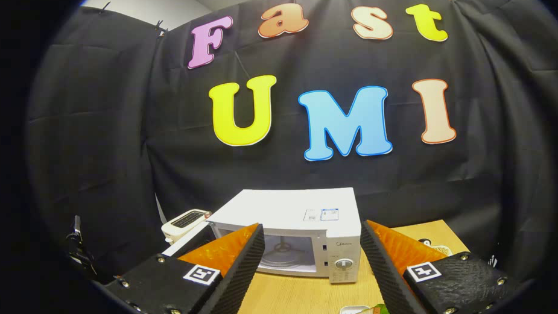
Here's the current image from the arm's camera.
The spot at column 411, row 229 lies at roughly sixty centimetres from the camera.
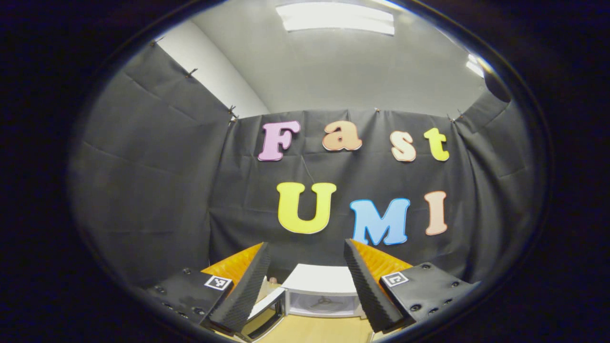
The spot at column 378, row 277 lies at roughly seven centimetres from the camera.
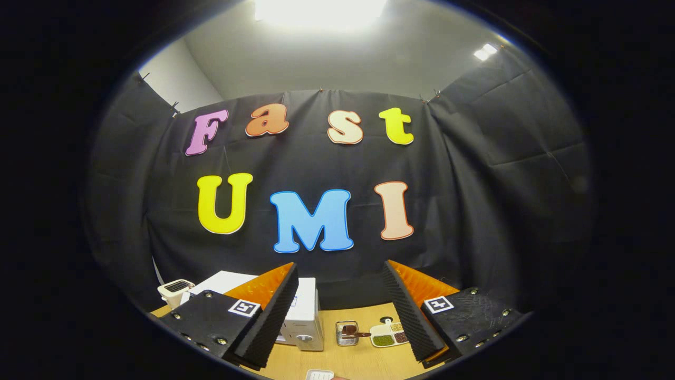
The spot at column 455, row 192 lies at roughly seventy-five centimetres from the camera.
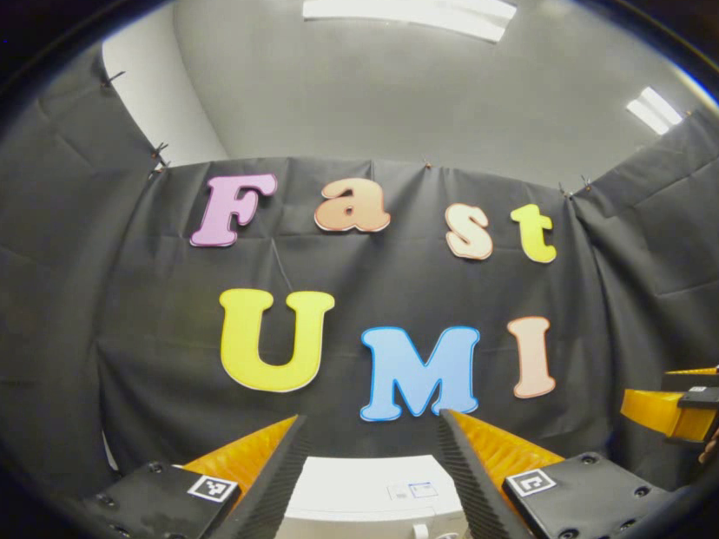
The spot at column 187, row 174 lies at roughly one hundred two centimetres from the camera.
